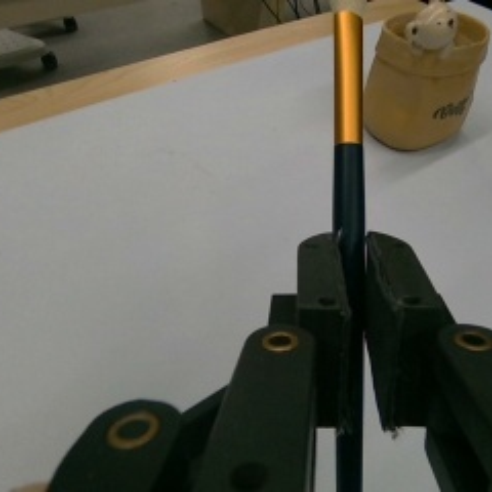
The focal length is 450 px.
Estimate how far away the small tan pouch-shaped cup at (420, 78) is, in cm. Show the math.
True size ~ 7.5 cm
Edge pixels: (372, 64), (473, 94)
Size in the image = sqrt((473 - 372)**2 + (94 - 64)**2) = 105 px
Depth = focal length * true size / size in the image = 450 * 7.5 / 105 = 32.1 cm
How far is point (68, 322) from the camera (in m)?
0.230
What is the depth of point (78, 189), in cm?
29.9
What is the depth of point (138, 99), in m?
0.378
